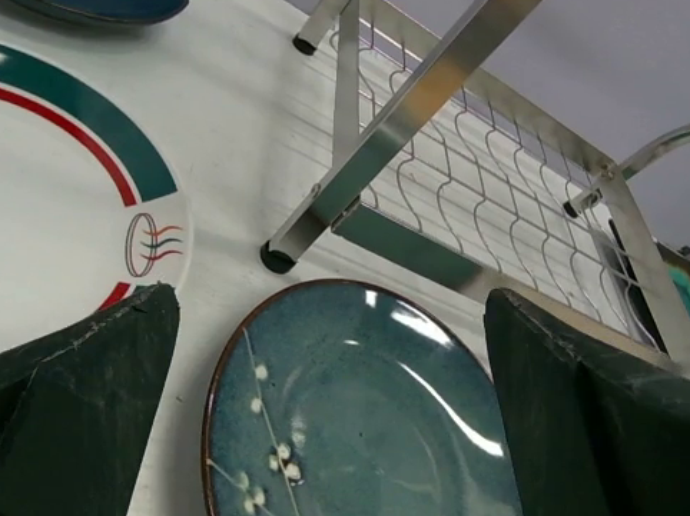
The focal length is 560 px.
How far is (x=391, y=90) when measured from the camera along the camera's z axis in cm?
57.3

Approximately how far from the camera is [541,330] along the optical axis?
0.108 meters

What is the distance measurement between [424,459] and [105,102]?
0.911 feet

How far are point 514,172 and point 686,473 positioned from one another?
0.624 m

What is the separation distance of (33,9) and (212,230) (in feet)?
0.574

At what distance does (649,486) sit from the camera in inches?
2.67

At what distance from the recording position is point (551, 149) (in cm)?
62.2

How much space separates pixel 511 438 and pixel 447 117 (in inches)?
21.31

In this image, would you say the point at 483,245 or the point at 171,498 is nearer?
the point at 171,498

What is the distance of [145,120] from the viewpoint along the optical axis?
35.8 cm

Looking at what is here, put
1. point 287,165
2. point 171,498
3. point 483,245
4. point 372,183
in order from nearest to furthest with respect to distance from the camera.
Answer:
1. point 171,498
2. point 287,165
3. point 372,183
4. point 483,245

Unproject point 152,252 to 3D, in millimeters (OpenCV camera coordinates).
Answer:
(-100, -3, 291)

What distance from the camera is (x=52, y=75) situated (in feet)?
1.007

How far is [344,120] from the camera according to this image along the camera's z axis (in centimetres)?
35.4

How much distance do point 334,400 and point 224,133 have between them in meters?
0.202

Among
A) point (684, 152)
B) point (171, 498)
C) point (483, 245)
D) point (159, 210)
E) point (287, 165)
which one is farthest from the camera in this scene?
point (684, 152)

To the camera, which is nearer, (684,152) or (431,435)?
(431,435)

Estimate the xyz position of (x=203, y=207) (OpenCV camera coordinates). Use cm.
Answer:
(-8.7, -3.1, 34.7)

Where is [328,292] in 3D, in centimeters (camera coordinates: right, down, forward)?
(-1.0, 2.0, 33.2)

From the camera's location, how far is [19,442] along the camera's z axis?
8.2 cm

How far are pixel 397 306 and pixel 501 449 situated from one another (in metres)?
0.110

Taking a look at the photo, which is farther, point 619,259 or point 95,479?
point 619,259

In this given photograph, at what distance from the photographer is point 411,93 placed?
268mm
